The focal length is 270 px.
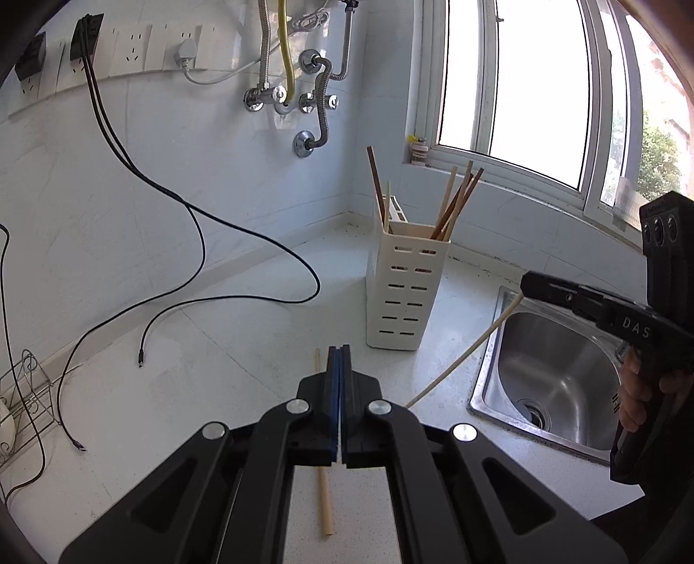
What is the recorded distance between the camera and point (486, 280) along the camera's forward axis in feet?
1.868

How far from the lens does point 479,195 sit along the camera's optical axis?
0.563m

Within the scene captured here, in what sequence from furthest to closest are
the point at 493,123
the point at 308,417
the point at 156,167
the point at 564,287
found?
the point at 493,123, the point at 156,167, the point at 564,287, the point at 308,417

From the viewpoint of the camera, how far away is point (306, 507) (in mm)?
182

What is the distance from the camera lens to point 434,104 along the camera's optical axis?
570mm

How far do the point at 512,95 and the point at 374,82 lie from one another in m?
0.392

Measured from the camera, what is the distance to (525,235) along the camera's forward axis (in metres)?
0.532

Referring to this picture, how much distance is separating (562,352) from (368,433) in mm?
651

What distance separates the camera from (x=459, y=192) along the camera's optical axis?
27.4cm

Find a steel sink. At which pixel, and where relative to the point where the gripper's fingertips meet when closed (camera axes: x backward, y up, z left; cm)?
(551,372), offset (-35.3, -16.6, -51.2)

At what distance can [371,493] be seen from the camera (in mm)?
198

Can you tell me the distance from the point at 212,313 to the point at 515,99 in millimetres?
892

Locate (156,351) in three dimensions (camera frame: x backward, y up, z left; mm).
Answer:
(-317, -89, 276)

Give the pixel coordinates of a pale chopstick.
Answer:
(468, 355)

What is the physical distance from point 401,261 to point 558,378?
55.8 centimetres

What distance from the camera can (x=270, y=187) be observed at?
1.687 ft

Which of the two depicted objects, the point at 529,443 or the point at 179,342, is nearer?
the point at 529,443

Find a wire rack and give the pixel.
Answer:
[26, 390]

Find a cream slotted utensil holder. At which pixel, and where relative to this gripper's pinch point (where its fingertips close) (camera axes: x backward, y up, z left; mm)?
(405, 286), offset (-177, 41, -74)

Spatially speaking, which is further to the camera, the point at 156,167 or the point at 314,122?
the point at 314,122

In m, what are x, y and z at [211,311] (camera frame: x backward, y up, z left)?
(-0.409, -0.034, 0.222)
